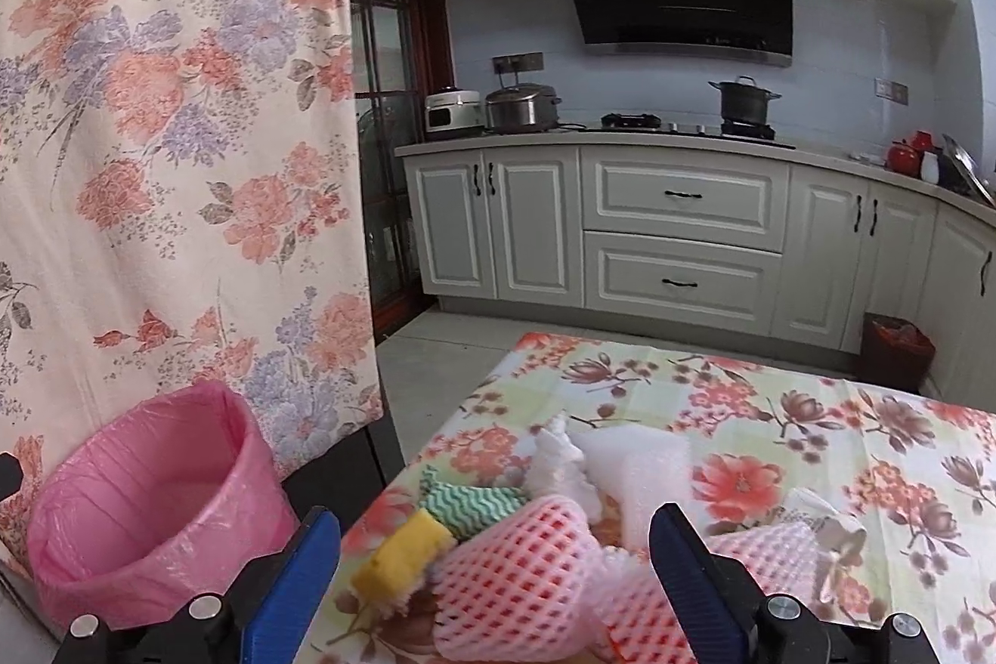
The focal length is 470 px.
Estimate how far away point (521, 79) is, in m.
1.841
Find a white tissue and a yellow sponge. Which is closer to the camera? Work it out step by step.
White tissue: at (557, 468), depth ≈ 28.6 cm
Yellow sponge: at (388, 578), depth ≈ 22.0 cm
Comparison: 22.0 < 28.6
Closer: yellow sponge
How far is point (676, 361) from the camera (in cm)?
46.2
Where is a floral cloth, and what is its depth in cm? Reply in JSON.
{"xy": [124, 213], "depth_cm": 32.8}
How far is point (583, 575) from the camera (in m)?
0.208
